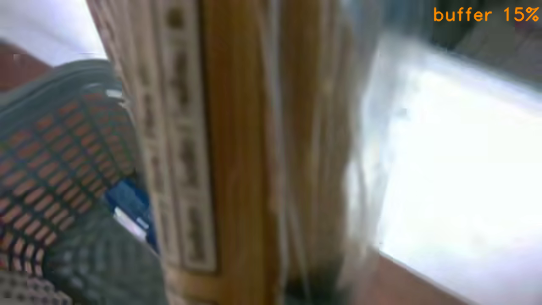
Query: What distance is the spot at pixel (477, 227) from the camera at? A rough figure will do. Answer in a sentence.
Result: It's 0.40 meters away.
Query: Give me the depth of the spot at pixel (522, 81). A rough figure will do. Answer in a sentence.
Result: I'd estimate 0.29 meters.
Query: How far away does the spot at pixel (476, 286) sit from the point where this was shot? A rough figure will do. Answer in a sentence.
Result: The spot at pixel (476, 286) sits about 0.49 meters away.
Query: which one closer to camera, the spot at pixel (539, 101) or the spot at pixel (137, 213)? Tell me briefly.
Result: Should be the spot at pixel (539, 101).
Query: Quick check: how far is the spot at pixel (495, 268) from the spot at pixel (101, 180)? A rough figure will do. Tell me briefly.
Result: Looks like 0.67 meters.
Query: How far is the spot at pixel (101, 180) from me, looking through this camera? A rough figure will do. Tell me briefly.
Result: 0.47 meters, roughly.
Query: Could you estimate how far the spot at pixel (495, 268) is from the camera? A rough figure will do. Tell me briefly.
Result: Approximately 0.44 meters.
